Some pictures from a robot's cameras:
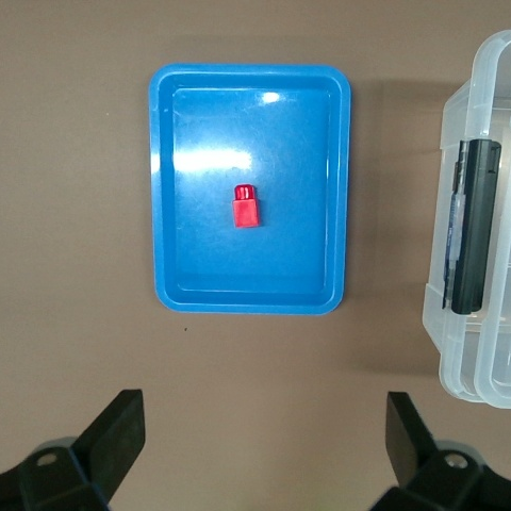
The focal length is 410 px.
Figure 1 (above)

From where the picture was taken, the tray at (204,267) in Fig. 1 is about 60.4 centimeters away.
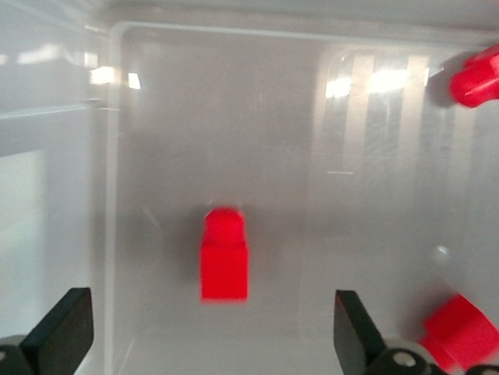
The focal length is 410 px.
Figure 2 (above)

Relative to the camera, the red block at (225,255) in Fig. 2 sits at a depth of 26.4 centimeters.
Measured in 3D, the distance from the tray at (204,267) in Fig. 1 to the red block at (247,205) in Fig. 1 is 11.7 centimeters.
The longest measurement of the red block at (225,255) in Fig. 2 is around 6.2 centimeters.
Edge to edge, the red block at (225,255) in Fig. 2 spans 3.1 centimeters.
